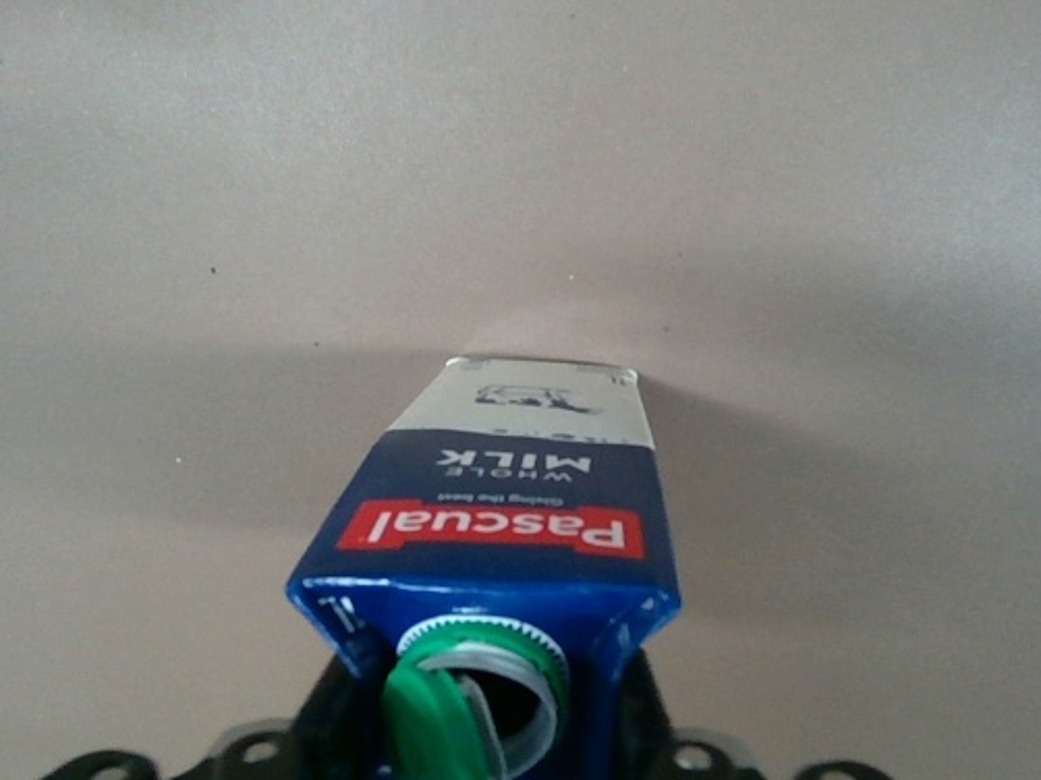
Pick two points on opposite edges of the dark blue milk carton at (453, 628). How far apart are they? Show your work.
True size: about 6.0 cm
Edges: (323, 631), (665, 624)
Size in pixels = sqrt((665 - 323)^2 + (631 - 624)^2) = 342 px
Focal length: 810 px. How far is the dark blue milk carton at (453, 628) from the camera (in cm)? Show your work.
Distance from the camera = focal length * true size / size in pixels = 810 * 6.0 / 342 = 14.2 cm
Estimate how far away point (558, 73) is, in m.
0.290
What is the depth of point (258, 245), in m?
0.311
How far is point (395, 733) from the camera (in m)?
0.134
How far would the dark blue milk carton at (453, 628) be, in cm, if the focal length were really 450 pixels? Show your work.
Distance from the camera = focal length * true size / size in pixels = 450 * 6.0 / 342 = 7.9 cm
